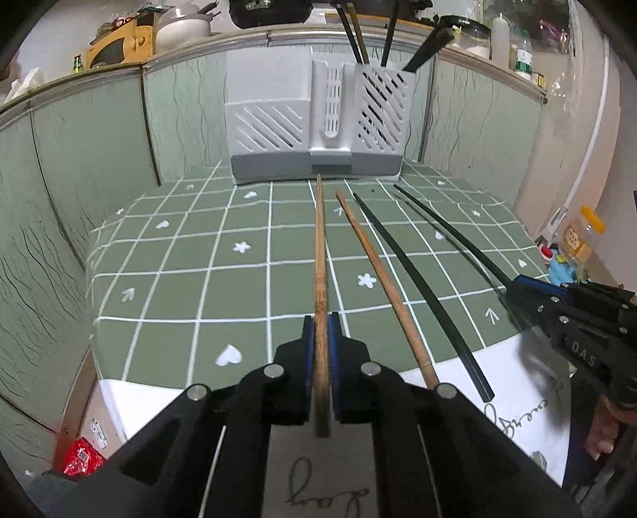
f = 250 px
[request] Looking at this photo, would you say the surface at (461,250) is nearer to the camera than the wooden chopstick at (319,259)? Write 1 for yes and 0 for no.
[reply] 0
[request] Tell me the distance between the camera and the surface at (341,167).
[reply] It's roughly 0.307 m from the lens.
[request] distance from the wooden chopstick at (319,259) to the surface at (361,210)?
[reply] They're about 0.106 m apart.
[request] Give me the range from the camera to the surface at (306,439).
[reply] Somewhere near 0.098 m.
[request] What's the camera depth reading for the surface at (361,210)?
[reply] The camera is 0.257 m from the surface at (361,210).
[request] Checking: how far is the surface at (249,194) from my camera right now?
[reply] Estimated at 0.278 m.
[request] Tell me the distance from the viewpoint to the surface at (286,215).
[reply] Somewhere near 0.243 m.
